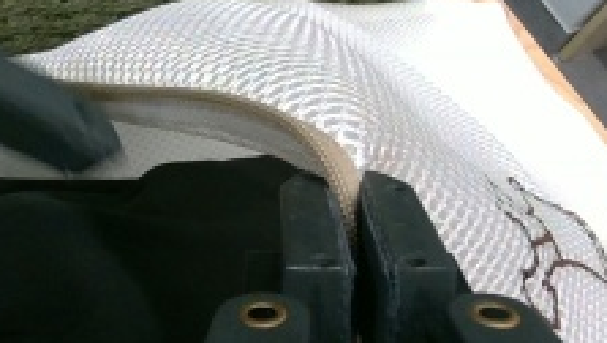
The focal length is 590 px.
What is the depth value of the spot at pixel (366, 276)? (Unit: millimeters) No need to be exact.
88
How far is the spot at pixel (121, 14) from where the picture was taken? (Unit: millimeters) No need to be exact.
279
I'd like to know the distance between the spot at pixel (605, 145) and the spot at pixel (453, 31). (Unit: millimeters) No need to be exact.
125
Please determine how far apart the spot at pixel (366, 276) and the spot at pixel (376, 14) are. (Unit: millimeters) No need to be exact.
311
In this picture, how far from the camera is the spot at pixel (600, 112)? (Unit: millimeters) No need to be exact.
1412
